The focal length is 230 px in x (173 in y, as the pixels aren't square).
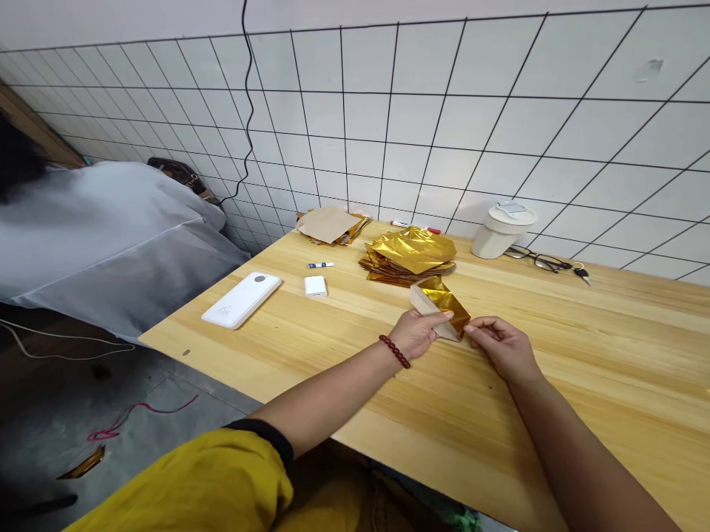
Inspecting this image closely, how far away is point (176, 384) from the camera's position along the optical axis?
3.529 feet

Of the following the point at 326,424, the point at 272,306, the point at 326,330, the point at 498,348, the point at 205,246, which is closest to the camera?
the point at 326,424

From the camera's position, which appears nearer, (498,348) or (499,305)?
(498,348)

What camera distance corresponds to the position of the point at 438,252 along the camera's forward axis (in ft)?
1.74

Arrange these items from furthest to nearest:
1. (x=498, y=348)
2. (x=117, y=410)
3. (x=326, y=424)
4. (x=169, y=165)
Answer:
(x=117, y=410)
(x=169, y=165)
(x=498, y=348)
(x=326, y=424)

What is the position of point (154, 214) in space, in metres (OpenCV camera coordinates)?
(-0.362, -0.122, 0.429)

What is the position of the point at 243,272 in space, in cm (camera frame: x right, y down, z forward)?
(-25.0, 1.9, 52.7)

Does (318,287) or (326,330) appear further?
(318,287)

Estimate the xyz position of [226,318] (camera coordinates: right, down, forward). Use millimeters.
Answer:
(-221, 120, 401)

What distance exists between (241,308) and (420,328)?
0.31 meters

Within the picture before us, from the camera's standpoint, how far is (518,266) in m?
0.55

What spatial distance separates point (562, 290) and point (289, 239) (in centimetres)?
65.0

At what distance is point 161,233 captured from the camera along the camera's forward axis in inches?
17.18

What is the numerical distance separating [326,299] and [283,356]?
5.84 inches

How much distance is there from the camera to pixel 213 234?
566 mm

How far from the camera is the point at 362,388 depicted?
299 millimetres

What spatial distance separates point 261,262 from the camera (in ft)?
1.80

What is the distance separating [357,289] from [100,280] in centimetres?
46.5

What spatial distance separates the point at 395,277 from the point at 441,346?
0.20 meters

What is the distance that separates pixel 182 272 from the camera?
51.3 cm

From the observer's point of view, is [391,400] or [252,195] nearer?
[391,400]

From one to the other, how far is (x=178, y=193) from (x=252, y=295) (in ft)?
1.07

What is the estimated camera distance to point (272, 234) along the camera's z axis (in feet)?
3.38
